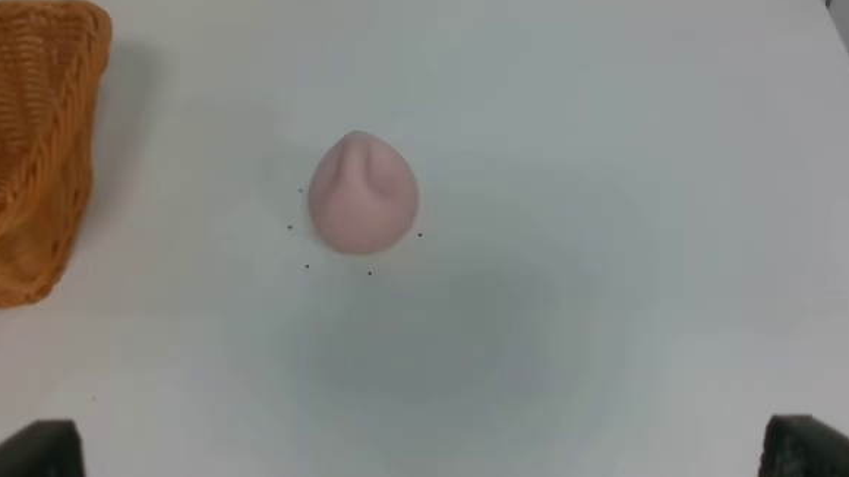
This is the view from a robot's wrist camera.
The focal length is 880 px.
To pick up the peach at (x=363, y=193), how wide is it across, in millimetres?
Approximately 66 mm
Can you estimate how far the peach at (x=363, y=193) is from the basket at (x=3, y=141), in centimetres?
Approximately 25.5 cm
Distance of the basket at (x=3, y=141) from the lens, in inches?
Approximately 22.6 in
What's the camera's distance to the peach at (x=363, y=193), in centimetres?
Approximately 48.2 cm
